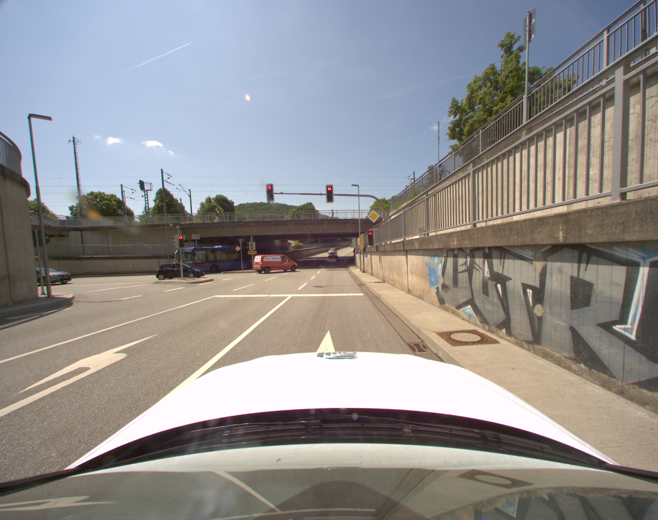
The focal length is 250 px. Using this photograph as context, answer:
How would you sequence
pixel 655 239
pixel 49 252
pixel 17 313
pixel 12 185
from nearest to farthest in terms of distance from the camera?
1. pixel 655 239
2. pixel 17 313
3. pixel 12 185
4. pixel 49 252

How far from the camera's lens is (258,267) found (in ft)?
81.8

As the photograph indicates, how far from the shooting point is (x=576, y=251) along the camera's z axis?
271cm

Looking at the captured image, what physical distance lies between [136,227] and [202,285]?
901 inches

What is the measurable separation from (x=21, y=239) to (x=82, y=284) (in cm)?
1469

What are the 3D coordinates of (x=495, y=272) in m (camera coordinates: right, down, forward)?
(2.65, 0.23, 4.02)

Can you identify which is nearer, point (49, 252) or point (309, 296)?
point (309, 296)

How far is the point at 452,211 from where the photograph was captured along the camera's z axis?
5.61 metres

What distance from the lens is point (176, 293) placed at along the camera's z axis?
1198 cm

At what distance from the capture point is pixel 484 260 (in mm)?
4342

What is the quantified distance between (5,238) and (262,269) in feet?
55.9

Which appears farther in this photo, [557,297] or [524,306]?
[524,306]

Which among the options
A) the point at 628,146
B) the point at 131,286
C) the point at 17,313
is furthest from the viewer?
the point at 131,286

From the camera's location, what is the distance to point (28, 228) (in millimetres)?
10260

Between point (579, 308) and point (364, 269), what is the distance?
19251 mm

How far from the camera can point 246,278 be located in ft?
65.9

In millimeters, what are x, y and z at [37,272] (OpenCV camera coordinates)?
(-13198, 596, 10972)

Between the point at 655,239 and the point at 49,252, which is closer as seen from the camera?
the point at 655,239

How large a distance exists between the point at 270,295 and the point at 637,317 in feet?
32.4

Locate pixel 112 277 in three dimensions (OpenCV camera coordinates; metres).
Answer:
(-24.90, 2.09, 27.73)

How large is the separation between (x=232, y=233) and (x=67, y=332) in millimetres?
30606

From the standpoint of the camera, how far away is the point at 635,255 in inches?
85.3

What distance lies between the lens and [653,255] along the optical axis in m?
2.03
